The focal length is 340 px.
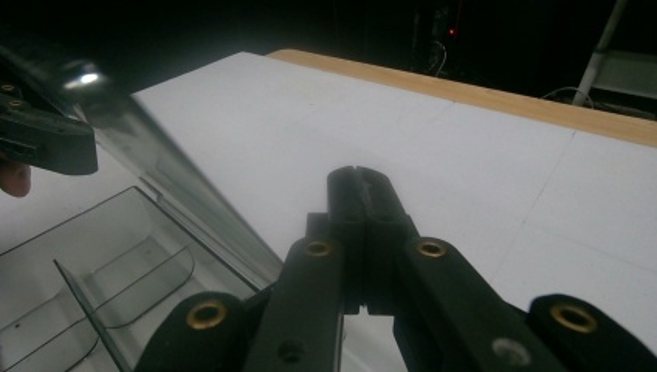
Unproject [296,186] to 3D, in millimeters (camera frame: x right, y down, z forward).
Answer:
(-26, 1, 285)

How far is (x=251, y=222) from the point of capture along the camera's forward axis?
254mm

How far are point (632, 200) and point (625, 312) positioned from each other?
0.348 feet

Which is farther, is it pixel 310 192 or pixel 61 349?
pixel 310 192

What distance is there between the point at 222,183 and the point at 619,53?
5.118ft

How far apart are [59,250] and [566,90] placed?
165.4 cm

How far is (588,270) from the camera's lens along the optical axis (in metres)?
0.200

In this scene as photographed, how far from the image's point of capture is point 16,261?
191 mm

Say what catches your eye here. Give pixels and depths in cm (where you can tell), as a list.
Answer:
- lid (155, 155)
- box (116, 248): 24.1 cm

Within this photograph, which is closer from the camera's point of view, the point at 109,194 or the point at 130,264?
the point at 130,264

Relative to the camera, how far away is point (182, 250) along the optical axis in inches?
9.32

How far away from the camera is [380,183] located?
9.9 cm

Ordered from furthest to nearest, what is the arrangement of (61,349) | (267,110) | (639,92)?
1. (639,92)
2. (267,110)
3. (61,349)

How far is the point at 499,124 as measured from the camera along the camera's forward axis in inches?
13.23

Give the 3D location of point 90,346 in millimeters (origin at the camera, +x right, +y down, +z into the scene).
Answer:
(-132, 89, 185)

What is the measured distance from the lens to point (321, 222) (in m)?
0.087

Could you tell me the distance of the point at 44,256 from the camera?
20.2 centimetres

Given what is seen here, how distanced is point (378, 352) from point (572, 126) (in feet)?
1.061
